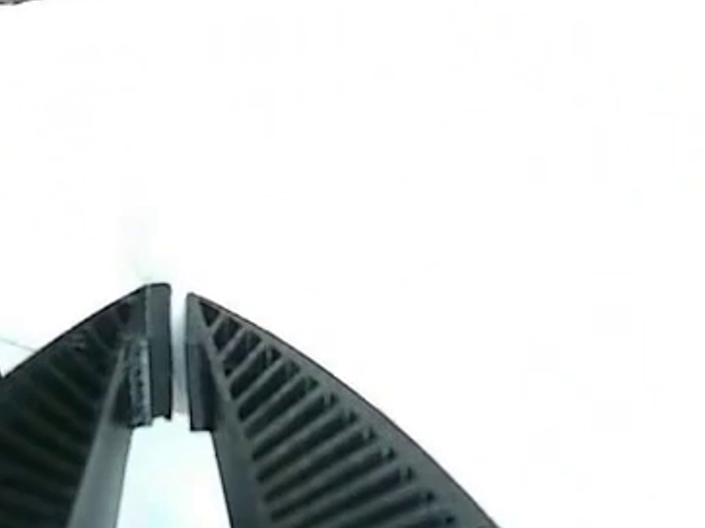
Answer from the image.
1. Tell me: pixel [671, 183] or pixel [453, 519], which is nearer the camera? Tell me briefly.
It looks like pixel [453, 519] is nearer.
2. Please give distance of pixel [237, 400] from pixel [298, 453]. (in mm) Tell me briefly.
That's roughly 12 mm.
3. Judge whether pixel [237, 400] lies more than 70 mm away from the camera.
Yes
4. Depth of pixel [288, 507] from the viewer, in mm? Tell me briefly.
Maybe 89 mm.
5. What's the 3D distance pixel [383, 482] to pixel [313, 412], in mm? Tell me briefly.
Roughly 12 mm in a straight line.
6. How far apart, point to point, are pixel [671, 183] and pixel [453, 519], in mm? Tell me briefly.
Somewhere around 98 mm.
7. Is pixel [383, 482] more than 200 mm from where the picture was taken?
No
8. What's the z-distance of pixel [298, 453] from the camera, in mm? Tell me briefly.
About 95 mm.
